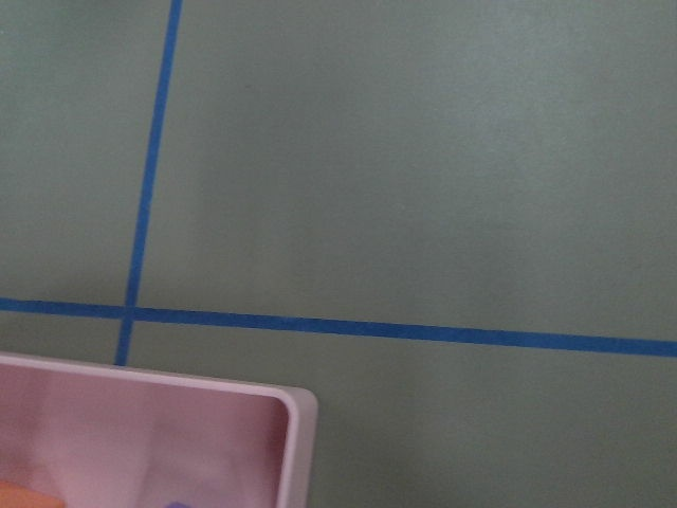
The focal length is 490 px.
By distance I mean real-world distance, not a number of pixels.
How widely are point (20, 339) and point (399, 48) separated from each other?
14.93 inches

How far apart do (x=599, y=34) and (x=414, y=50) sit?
0.14 meters

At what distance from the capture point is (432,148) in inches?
14.35

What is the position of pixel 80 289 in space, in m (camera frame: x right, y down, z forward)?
(-0.205, 0.030, 0.387)

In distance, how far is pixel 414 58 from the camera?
380 millimetres

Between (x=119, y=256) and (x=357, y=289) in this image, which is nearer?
(x=357, y=289)

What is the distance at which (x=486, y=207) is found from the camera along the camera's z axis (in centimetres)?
35.0

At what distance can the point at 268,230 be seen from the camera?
0.37 meters

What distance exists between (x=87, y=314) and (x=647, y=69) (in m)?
0.46

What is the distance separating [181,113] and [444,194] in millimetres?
224

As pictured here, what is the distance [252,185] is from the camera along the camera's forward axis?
1.251 ft

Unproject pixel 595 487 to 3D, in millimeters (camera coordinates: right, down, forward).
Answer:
(163, 149, 308)

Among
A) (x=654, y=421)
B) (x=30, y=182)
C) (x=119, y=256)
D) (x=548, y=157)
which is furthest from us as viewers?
(x=30, y=182)

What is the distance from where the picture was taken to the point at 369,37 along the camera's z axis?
1.277 ft

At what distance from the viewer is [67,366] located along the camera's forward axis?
0.27 m

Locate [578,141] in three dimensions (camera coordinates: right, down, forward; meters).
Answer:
(0.171, -0.079, 0.349)

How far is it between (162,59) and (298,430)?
33.0 cm

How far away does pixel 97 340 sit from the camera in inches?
14.88

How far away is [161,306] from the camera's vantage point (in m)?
0.38

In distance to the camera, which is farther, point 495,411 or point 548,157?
point 548,157

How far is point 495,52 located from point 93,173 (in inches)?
13.22

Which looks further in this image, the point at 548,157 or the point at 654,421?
the point at 548,157

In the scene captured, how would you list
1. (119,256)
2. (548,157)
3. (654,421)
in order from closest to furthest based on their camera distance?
(654,421)
(548,157)
(119,256)
